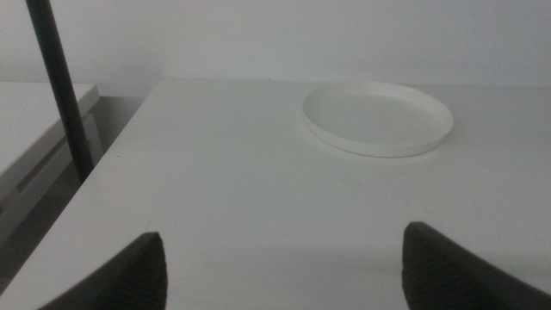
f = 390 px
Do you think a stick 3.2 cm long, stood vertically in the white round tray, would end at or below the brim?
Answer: No
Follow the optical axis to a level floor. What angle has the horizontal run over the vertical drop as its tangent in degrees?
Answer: 58
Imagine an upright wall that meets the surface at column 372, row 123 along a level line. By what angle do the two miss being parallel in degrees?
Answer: 90
